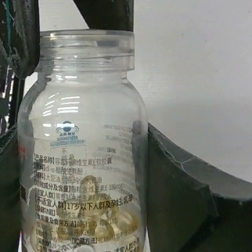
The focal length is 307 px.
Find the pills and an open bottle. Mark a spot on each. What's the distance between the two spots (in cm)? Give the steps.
Pills: pixel (89, 213), depth ~ 9.7 cm
Open bottle: pixel (84, 99), depth ~ 9.9 cm
Gap across the image ~ 3.6 cm
Depth gap = 9.9 - 9.7 = 0.2 cm
Straight-line distance = sqrt(gap across the image**2 + depth gap**2) = sqrt(3.6**2 + 0.2**2) = 3.6 cm
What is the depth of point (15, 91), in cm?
37.6
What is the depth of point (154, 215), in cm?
11.2
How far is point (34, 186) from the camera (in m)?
0.102
